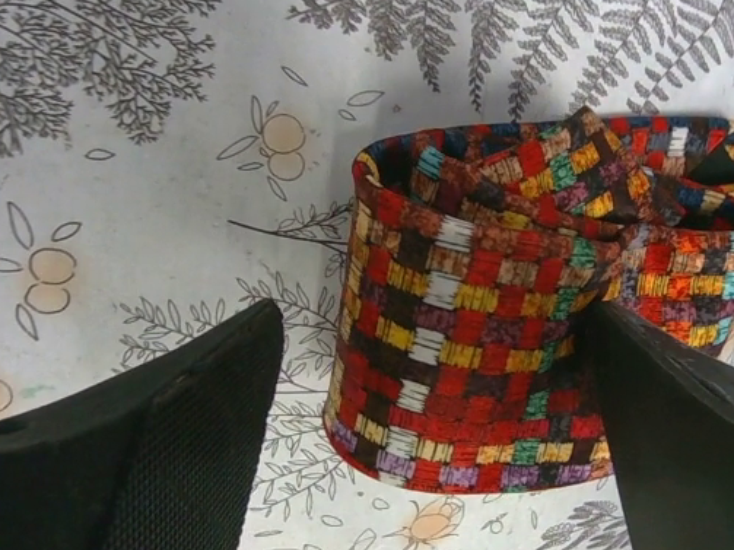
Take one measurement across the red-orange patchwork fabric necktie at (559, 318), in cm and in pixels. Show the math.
True size ≈ 9.0 cm
Opposite edges: (547, 488), (575, 114)
Size in the image = √((575 − 547)² + (488 − 114)²) = 375 px
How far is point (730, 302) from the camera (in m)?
0.158
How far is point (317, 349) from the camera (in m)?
0.173
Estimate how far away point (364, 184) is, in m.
0.129
